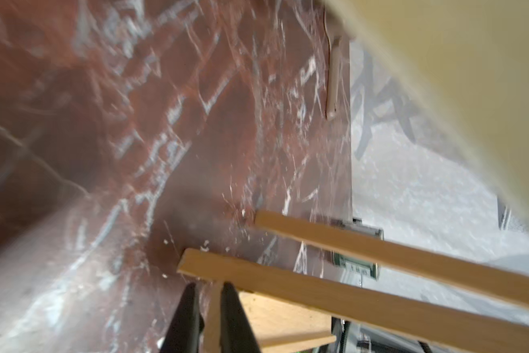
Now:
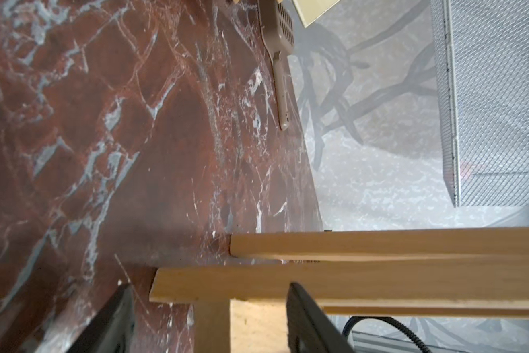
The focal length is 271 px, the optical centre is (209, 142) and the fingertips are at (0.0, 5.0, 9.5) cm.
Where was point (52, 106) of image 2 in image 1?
[132, 106]
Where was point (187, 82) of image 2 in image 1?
[240, 78]
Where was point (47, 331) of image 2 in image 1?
[116, 267]
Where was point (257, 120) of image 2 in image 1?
[302, 111]
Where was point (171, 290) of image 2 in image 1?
[195, 268]
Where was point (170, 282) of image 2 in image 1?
[194, 262]
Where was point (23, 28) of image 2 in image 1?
[117, 44]
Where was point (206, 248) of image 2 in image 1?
[235, 223]
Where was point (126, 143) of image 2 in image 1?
[182, 134]
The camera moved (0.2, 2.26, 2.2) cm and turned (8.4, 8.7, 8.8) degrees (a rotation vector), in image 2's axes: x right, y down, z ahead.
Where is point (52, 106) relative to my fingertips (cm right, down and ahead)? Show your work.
Match in image 1: (132, 106)
Lens distortion: small
With the camera's turn undone = (132, 106) rotated by (-8.4, -8.7, -8.8) degrees = (84, 161)
Parallax in y = 161 - 106 = 55 px
Pixels from centre = 161 - 142 = 19 px
Depth = (focal length * move down - pixels from centre * move ahead) / parallax = (271 * 2.26 - 19 * 2.2) / 55 = (612.46 - 41.8) / 55 = 570.66 / 55 = 10.4 cm
Right of the camera = (x - centre x) * depth / focal length = (52 - 209) * 10.4 / 271 = -6.0 cm
Down from the camera = (y - centre y) * depth / focal length = (106 - 142) * 10.4 / 271 = -1.4 cm
Offset = (right, down, depth) - fingertips = (-6.0, -1.4, 10.4) - (0.0, 5.0, 9.5) = (-6.0, -6.4, 0.9) cm
Between the fingers? no
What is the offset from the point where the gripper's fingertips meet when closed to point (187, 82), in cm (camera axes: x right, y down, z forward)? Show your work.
Match in image 1: (240, 78)
Lens distortion: small
With the camera's turn undone = (240, 78) rotated by (-8.4, -8.7, -8.8) degrees = (192, 118)
Parallax in y = 118 - 82 = 36 px
Pixels from centre = 118 - 142 = -24 px
Depth = (focal length * move down - pixels from centre * move ahead) / parallax = (271 * 2.26 - (-24) * 2.2) / 36 = (612.46 - (-52.8)) / 36 = 665.26 / 36 = 18.5 cm
Right of the camera: about -1.5 cm
Down from the camera: about -3.8 cm
Offset = (right, down, depth) - fingertips = (-1.5, -3.8, 18.5) - (0.0, 5.0, 9.5) = (-1.5, -8.8, 9.0) cm
Between the fingers? no
